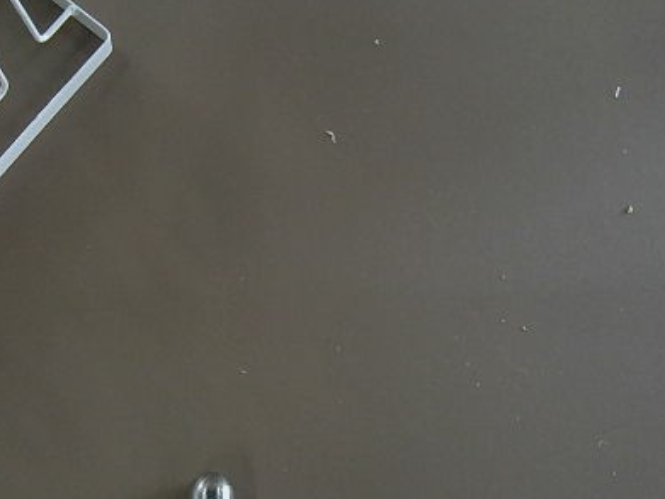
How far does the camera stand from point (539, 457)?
1.416 feet

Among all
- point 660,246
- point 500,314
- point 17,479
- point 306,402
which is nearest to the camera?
point 17,479

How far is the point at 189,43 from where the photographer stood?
436 millimetres

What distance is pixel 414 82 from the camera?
460mm

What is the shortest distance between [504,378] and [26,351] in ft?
0.826

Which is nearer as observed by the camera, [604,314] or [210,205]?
[210,205]

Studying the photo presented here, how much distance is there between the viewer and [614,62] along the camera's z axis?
491 millimetres

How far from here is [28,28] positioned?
16.37 inches

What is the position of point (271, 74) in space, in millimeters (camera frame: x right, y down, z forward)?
(-34, -98, 443)

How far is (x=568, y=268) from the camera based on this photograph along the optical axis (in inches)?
18.00

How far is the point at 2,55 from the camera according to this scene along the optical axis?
16.13 inches

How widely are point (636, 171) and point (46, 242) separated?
33.6 cm

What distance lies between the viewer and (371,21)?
46.2 centimetres

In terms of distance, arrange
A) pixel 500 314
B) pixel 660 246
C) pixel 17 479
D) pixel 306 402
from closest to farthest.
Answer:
pixel 17 479 → pixel 306 402 → pixel 500 314 → pixel 660 246

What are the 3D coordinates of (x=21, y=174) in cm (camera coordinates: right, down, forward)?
(-16.2, -3.9, 40.1)

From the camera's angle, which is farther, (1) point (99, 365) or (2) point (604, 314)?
(2) point (604, 314)

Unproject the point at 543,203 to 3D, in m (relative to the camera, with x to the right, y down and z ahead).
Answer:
(0.119, -0.026, 0.462)

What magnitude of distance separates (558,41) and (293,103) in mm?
166

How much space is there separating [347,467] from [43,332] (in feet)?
0.558

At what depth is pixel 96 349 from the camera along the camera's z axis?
39.2cm

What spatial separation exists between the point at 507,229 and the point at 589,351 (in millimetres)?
81

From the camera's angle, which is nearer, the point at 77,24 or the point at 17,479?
the point at 17,479

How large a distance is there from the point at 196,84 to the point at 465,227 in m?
0.168
